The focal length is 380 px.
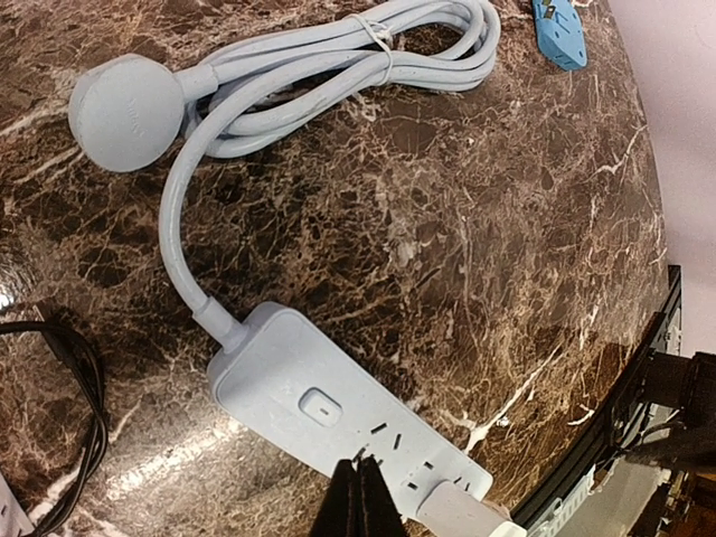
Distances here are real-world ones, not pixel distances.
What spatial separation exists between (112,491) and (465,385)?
0.193 m

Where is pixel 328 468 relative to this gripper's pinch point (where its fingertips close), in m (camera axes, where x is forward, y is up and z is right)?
(0.047, -0.025, -0.011)

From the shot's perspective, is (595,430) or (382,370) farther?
(595,430)

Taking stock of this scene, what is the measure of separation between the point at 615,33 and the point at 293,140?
43.9 centimetres

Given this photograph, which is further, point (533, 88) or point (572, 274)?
point (572, 274)

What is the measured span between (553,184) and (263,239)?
20.8 centimetres

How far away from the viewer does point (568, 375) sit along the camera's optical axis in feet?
0.894

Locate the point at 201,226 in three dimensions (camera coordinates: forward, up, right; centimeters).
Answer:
(13.8, 1.6, -5.6)

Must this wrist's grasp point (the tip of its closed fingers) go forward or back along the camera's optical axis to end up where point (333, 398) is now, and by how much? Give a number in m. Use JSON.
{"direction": "forward", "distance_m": 0.046}

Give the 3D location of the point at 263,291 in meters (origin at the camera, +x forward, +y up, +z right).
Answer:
(0.152, -0.009, -0.034)

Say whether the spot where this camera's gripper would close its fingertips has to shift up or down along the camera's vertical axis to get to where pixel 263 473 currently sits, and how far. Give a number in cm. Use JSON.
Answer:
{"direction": "down", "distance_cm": 3.9}

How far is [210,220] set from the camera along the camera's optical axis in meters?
0.140

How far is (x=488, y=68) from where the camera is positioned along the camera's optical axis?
18.7 centimetres

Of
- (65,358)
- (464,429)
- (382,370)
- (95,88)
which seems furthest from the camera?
(464,429)

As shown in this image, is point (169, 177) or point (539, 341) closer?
point (169, 177)

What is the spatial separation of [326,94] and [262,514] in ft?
0.604

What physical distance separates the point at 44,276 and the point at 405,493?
180mm

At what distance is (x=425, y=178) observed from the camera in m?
0.186

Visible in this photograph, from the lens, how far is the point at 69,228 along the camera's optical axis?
0.114 m

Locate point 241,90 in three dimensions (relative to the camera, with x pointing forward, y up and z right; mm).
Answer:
(115, 60, -36)

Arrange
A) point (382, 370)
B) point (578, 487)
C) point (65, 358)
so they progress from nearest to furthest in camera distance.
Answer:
1. point (65, 358)
2. point (382, 370)
3. point (578, 487)

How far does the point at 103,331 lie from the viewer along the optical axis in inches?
4.80

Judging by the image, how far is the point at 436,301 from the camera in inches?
7.68

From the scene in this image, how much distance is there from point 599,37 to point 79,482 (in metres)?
0.525

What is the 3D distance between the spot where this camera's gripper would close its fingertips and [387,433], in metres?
0.062

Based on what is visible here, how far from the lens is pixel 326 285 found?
0.540 ft

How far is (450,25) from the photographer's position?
0.184 m
